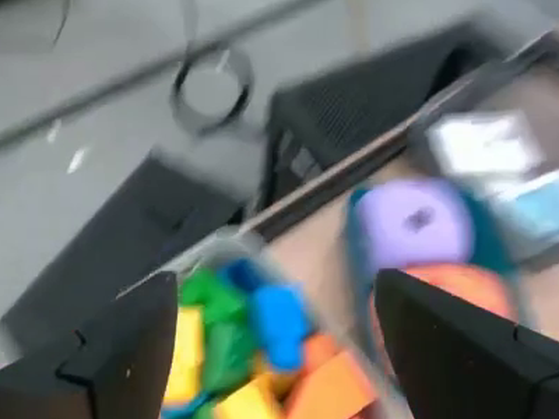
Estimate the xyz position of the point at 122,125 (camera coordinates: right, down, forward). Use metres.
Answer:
(-0.575, -0.308, 1.593)

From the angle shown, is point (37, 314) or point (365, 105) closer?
point (37, 314)

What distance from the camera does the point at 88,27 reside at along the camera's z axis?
6.080ft

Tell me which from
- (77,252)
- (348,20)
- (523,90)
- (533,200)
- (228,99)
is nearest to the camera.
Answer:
(533,200)

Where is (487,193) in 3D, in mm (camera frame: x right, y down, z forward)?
(196, -15, 453)

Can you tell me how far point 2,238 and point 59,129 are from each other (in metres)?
0.46

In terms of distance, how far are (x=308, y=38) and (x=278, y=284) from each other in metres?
1.75

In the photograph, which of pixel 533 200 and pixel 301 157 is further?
pixel 301 157

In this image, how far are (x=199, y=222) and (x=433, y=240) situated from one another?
56.6 centimetres

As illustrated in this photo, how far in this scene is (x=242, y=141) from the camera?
159.7cm

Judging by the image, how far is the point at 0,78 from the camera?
5.447ft

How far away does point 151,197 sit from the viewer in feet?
2.91

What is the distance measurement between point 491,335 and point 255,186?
4.715 ft

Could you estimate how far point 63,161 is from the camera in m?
1.49

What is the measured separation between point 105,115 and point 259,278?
4.753 ft

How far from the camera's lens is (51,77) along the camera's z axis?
168.6cm

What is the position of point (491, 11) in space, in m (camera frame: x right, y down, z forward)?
(0.933, -0.881, 2.101)

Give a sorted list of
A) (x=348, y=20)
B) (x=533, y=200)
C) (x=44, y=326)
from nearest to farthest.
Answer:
(x=533, y=200)
(x=44, y=326)
(x=348, y=20)

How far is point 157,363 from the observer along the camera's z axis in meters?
0.09

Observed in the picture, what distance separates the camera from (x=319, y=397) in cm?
31.4

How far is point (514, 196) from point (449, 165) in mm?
64

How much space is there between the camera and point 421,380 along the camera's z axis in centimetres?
8.9

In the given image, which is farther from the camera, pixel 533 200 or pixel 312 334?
pixel 533 200
